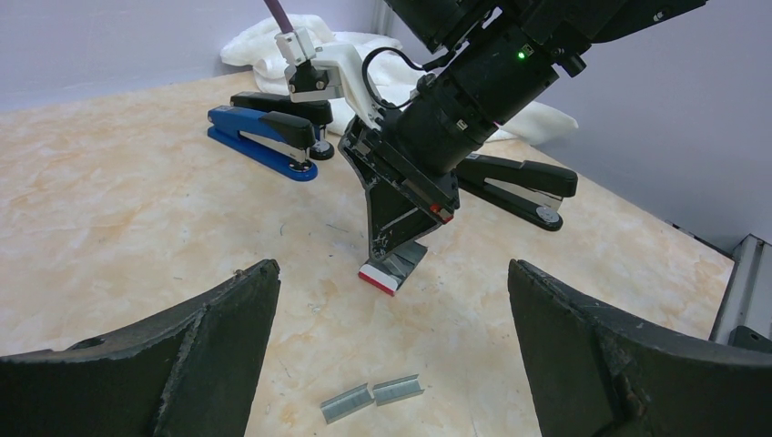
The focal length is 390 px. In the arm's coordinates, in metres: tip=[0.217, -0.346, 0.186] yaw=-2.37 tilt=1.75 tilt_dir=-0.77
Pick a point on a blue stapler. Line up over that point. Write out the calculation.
Blue stapler: at (271, 136)
Spot straight below the gripper: below the picture
Gap right in the picture ≈ -0.117 m
Gap up in the picture ≈ 0.299 m
Picture right, in the arm's axes = (cos(yaw), sin(yaw)) = (cos(-2.37), sin(-2.37)) = (-0.717, -0.697)
Picture up, in the arm's axes = (-sin(yaw), cos(yaw)) = (0.697, -0.717)
Move = gap right × picture right + gap up × picture up = -0.117 × (-0.717, -0.697) + 0.299 × (0.697, -0.717) = (0.292, -0.133) m
New position = tip + move = (0.217, -0.346) + (0.292, -0.133) = (0.509, -0.479) m
Length of the move = √(0.292² + (-0.133)²) = 0.321 m
Lined up before the move (within 0.02 m)? 0.321 ≥ 0.02, so no
